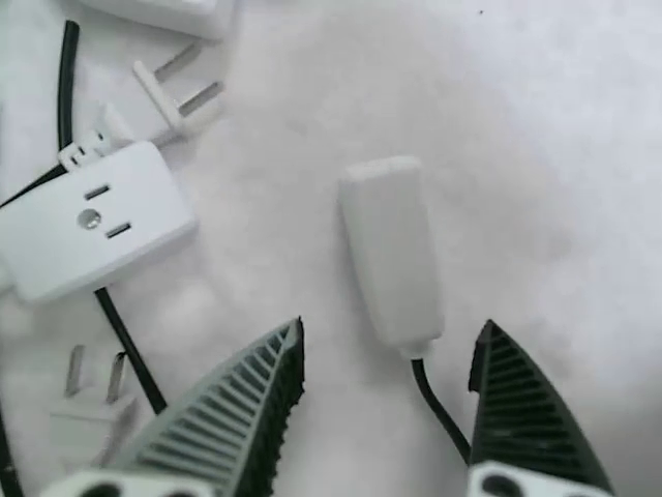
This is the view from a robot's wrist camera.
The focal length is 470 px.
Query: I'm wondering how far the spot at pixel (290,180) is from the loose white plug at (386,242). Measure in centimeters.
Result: 4.0 centimeters
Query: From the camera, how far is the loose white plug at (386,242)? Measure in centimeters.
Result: 15.4 centimeters
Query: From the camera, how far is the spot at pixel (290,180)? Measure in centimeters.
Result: 16.1 centimeters
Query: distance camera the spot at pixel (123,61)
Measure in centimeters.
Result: 16.4 centimeters
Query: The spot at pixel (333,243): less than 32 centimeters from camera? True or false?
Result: true
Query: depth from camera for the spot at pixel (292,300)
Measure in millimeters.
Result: 163 millimeters
